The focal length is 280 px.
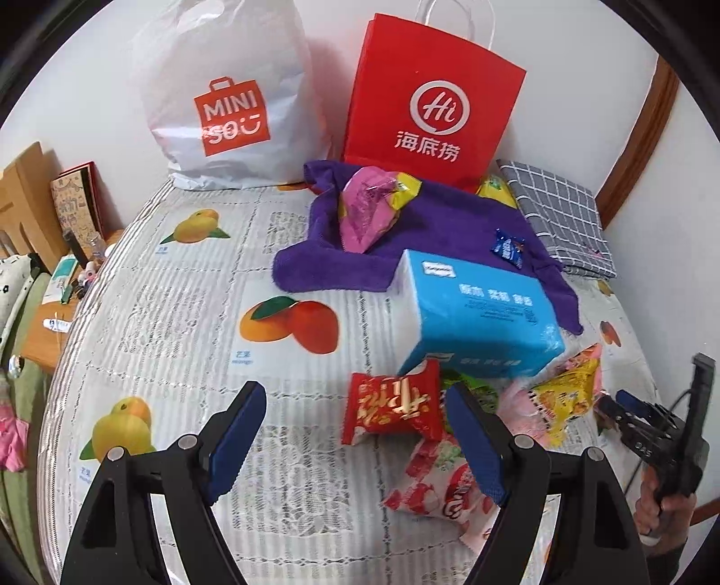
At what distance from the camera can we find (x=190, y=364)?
18.4cm

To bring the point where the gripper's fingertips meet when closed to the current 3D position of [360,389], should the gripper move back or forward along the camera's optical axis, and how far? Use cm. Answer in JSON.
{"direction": "forward", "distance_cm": 5.9}

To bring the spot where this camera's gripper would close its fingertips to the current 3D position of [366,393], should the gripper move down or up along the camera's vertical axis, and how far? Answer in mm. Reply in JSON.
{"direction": "down", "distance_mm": 20}

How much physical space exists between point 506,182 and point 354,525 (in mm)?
545

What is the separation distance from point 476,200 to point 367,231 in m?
0.237

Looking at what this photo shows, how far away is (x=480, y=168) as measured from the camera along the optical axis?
0.360 meters

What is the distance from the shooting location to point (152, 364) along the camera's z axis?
176 millimetres

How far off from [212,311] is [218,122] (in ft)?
0.794

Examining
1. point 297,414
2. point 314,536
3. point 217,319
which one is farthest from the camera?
point 217,319

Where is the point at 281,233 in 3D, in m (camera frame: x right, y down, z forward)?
(-0.080, -0.087, 0.288)

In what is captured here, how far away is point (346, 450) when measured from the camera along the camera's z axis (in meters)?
0.172

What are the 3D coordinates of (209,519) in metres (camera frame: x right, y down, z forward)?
(-0.033, 0.047, 0.043)

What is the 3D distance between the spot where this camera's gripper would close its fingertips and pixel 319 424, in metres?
0.070

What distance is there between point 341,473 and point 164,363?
0.515ft

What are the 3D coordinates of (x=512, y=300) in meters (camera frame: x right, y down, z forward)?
(0.133, -0.010, 0.207)

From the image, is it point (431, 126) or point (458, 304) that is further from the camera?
point (431, 126)

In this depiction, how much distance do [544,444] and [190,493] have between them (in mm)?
249

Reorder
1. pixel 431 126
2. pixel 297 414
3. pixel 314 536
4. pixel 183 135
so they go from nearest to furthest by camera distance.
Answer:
pixel 314 536 → pixel 297 414 → pixel 183 135 → pixel 431 126

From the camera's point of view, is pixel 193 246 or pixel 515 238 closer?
pixel 193 246

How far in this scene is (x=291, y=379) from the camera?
196 mm

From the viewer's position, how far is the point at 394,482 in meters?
0.162

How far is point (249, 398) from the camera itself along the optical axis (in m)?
0.094

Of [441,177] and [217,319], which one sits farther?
[441,177]

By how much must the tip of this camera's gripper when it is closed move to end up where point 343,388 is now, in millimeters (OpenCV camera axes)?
(-8, 22, 71)

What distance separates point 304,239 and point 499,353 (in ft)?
0.730

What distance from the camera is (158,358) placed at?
0.589ft

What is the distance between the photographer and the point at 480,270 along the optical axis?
0.734 ft
